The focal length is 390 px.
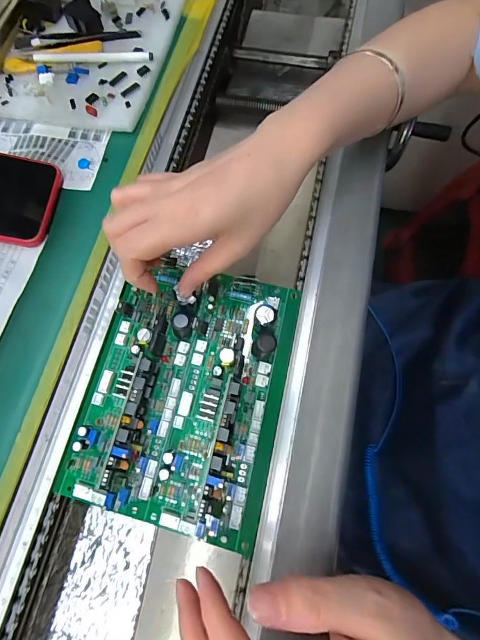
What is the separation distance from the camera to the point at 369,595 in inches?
7.36

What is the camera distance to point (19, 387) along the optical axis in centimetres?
26.8

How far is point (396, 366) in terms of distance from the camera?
0.42 metres

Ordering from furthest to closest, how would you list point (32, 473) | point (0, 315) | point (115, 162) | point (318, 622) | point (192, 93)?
point (192, 93), point (115, 162), point (0, 315), point (32, 473), point (318, 622)

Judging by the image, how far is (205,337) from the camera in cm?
29.2

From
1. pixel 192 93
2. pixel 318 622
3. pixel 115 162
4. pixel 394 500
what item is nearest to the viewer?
pixel 318 622

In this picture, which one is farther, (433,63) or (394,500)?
(394,500)

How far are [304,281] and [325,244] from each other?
0.03m

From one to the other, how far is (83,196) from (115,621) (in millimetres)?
348

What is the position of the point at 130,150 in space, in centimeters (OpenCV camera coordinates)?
(-9.8, -15.2, 32.2)

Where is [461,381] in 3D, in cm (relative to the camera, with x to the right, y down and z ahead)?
(18.8, 4.9, 35.8)

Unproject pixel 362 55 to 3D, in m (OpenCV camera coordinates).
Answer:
(0.081, -0.177, 0.247)

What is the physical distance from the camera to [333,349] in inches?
10.96

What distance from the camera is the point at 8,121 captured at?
0.33m

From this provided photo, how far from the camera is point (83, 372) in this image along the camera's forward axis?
10.90 inches

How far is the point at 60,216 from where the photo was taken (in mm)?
311

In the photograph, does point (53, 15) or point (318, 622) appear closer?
point (318, 622)

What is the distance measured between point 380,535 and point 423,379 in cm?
14.8

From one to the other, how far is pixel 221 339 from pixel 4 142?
27.9 centimetres

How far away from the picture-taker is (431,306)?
43.5 cm

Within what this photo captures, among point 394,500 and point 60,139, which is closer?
point 60,139

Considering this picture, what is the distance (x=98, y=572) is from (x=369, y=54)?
1.454 ft

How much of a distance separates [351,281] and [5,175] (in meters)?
0.29
